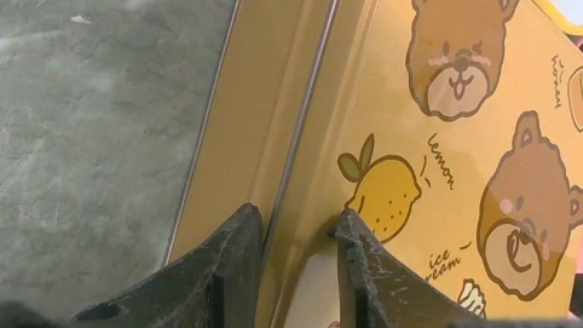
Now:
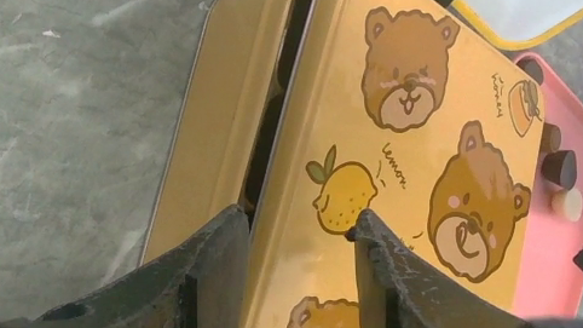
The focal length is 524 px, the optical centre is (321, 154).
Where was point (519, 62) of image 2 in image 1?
[582, 45]
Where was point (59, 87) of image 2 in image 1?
[90, 80]
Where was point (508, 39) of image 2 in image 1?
[576, 22]
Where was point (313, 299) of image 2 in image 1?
hidden
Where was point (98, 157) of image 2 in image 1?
[134, 159]
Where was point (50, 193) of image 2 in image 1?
[81, 200]
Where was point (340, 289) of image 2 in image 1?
hidden
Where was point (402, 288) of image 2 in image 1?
on the gripper
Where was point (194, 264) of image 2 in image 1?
on the gripper
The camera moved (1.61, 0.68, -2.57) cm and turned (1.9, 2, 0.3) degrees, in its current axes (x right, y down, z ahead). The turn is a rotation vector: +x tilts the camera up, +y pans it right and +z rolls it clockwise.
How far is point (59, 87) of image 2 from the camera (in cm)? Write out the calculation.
Match in image 1: (90, 80)
Lens distortion: small
Without the rotation = (90, 80) rotated by (-1.9, -2, -0.3) degrees = (68, 98)
Disparity in y = 98 − 87 = 11 px
Pixels from centre = 98 − 154 = -56 px
Depth = (focal length × move down − pixels from centre × move ahead) / disparity = (524 × 0.68 − (-56) × (-2.57)) / 11 = (356.32 − 143.92) / 11 = 212.4 / 11 = 19.3 cm
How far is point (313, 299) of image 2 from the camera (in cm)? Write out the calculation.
Match in image 1: hidden, so can't triangulate
Depth ≈ 19.7 cm
